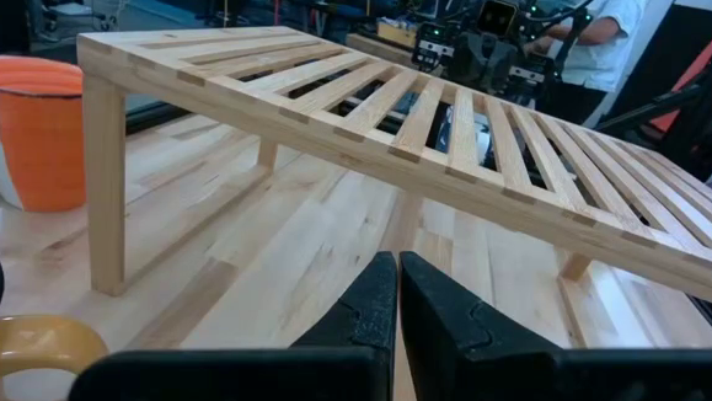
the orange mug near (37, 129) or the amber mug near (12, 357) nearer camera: the amber mug
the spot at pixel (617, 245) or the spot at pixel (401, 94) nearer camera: the spot at pixel (617, 245)
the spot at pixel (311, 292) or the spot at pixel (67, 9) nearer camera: the spot at pixel (311, 292)
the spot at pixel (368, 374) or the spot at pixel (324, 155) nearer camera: the spot at pixel (368, 374)
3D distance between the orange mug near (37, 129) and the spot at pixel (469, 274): 41 cm
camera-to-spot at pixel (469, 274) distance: 44 cm
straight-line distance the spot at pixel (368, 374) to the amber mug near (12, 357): 21 cm
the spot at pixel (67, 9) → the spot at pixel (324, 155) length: 453 cm
